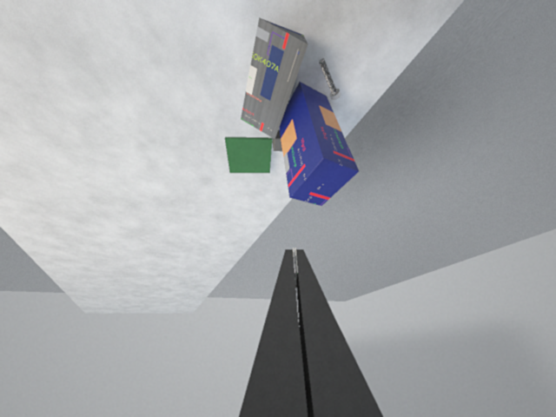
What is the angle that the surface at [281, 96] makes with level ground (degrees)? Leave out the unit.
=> 31
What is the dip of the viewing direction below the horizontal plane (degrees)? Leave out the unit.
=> 35
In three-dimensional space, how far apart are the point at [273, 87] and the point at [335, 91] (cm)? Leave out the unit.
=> 9.3
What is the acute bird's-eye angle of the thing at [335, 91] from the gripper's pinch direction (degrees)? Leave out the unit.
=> 58
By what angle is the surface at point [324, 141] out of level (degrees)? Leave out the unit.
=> 90
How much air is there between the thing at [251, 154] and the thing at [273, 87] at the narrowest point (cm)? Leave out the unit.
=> 2.1
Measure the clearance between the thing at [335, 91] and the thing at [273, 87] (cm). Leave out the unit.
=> 2.9
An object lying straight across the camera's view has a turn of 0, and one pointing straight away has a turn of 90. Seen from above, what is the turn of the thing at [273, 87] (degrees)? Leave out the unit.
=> 72
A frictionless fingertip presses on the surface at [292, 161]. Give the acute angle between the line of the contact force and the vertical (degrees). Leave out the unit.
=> 90
